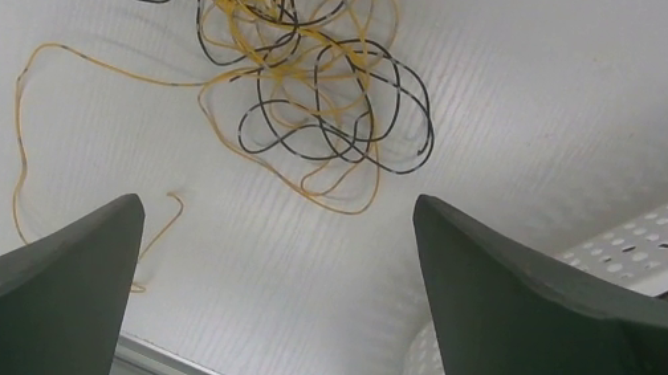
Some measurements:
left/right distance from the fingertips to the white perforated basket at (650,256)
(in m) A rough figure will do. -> 0.16 m right
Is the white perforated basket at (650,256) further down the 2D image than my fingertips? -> yes
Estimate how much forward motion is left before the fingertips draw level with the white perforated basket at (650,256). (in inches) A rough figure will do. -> 1 in
